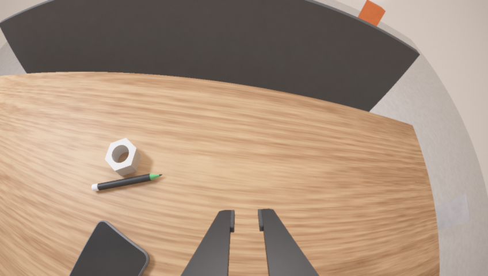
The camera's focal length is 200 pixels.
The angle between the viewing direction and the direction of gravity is 31 degrees.
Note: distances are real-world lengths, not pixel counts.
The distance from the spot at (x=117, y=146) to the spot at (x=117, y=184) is 4.7 centimeters.
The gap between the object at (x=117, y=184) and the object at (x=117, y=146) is 0.6 centimeters.
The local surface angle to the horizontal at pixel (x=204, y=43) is 90 degrees.
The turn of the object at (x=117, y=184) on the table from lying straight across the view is 18 degrees.
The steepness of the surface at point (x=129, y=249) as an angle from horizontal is 0 degrees.
